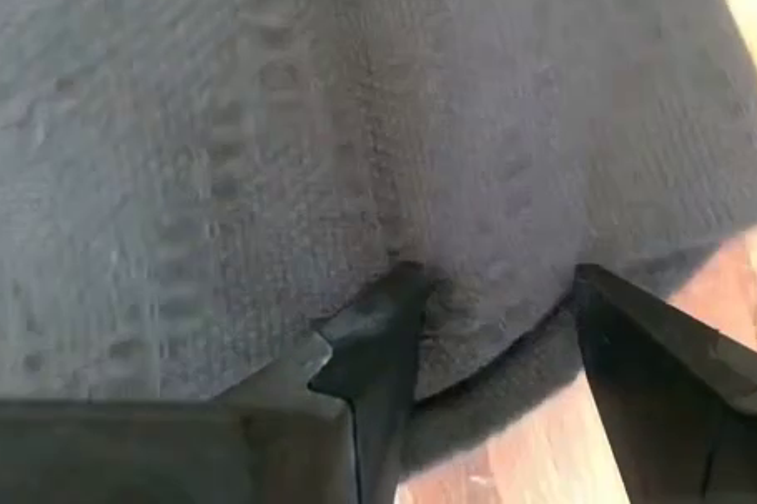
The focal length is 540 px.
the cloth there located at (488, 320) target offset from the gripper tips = Left by 0.3 cm, down by 0.1 cm and back by 0.7 cm.
